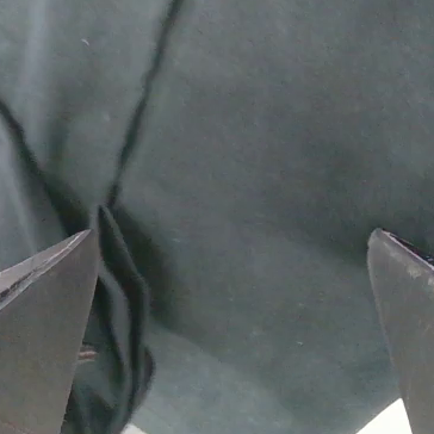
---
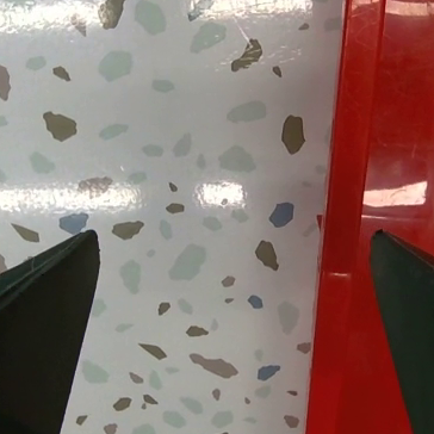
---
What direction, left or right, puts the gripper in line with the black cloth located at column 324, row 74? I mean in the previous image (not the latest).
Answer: right
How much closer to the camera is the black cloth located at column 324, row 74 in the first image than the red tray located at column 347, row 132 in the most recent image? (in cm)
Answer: 4.1
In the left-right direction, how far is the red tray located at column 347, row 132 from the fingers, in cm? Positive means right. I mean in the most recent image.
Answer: 4.2
